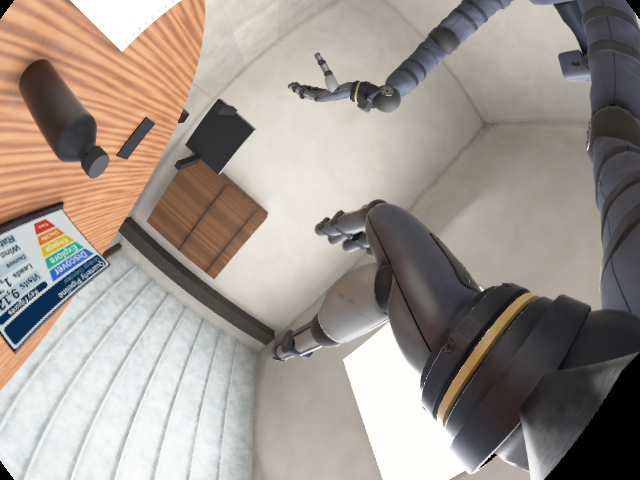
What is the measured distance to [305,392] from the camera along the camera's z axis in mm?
2060

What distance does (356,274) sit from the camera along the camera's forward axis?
10.3 centimetres

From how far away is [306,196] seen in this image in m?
2.745

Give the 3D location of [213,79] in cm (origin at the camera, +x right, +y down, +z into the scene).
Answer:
(-107.7, -162.3, 181.0)

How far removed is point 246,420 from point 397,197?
3.436 m

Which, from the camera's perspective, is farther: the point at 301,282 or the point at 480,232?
the point at 301,282

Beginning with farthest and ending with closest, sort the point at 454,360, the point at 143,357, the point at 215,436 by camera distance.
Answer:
the point at 143,357
the point at 215,436
the point at 454,360

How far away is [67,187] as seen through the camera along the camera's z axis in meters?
0.339

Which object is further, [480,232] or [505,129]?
[505,129]

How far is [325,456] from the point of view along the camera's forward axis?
1.319 metres

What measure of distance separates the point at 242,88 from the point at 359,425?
348.0 centimetres

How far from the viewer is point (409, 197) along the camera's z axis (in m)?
2.947

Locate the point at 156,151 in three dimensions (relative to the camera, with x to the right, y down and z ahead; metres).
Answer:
(-0.642, -0.347, 0.718)

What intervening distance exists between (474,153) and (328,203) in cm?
213.4

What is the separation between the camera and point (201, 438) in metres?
1.547

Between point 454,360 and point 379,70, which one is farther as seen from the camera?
point 379,70

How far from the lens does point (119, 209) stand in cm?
72.6

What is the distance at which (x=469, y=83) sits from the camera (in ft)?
7.624

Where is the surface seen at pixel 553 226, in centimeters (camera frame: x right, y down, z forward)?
(178.8, -10.3, 115.4)

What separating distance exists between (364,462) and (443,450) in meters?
0.601

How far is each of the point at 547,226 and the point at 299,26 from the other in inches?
130.23

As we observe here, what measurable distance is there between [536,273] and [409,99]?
8.207 feet

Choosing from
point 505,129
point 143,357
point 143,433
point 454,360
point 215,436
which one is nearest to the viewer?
point 454,360
